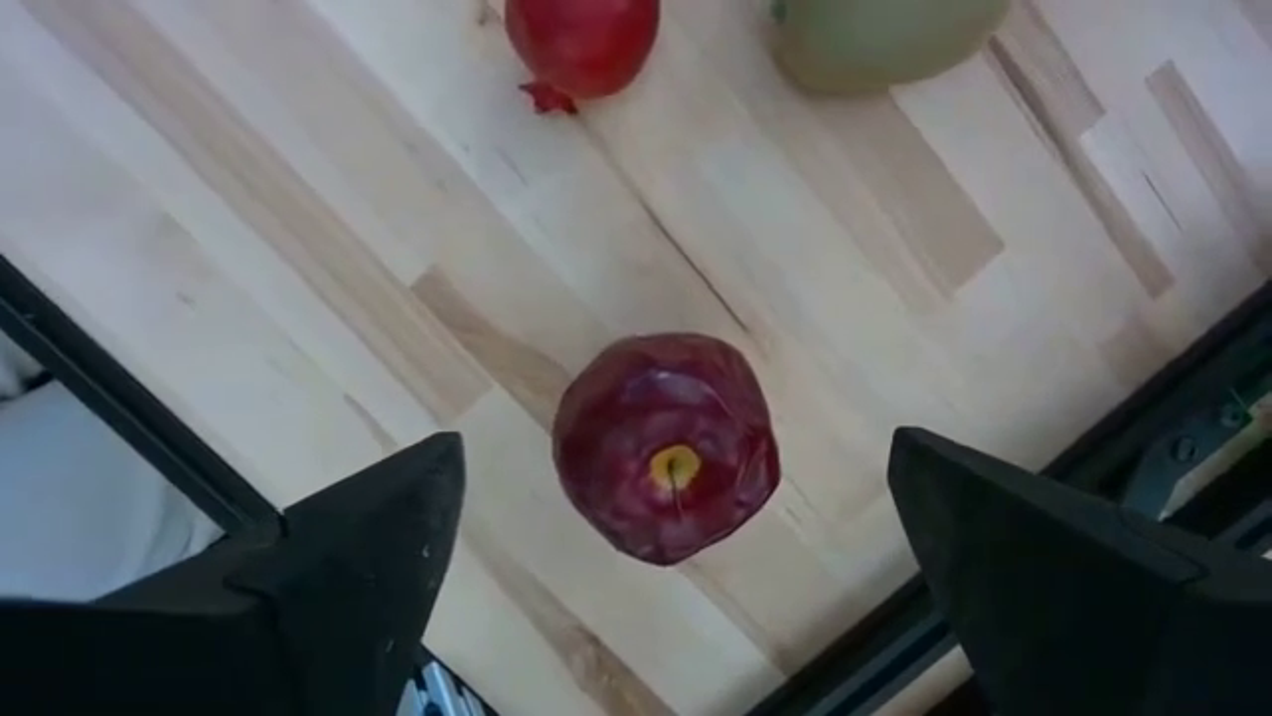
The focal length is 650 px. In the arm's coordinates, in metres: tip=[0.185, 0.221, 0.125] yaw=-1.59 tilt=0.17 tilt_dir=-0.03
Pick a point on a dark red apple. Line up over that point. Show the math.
Dark red apple: at (666, 446)
Where the gripper would land: (672, 379)
Offset right in the picture ≈ -0.002 m
Offset up in the picture ≈ -0.018 m
Picture right, in the arm's axes = (cos(yaw), sin(yaw)) = (cos(-1.59), sin(-1.59)) = (-0.019, -1.000)
Picture up, in the arm's axes = (-sin(yaw), cos(yaw)) = (1.000, -0.019)
Move = offset right * picture right + offset up * picture up = -0.002 * (-0.019, -1.000) + (-0.018) * (1.000, -0.019) = (-0.018, 0.002) m
New position = tip + move = (0.185, 0.221) + (-0.018, 0.002) = (0.167, 0.223) m
Length of the move = sqrt((-0.018)^2 + 0.002^2) = 0.018 m
Lined up before moving (within 0.02 m)? 0.018 < 0.02, so yes
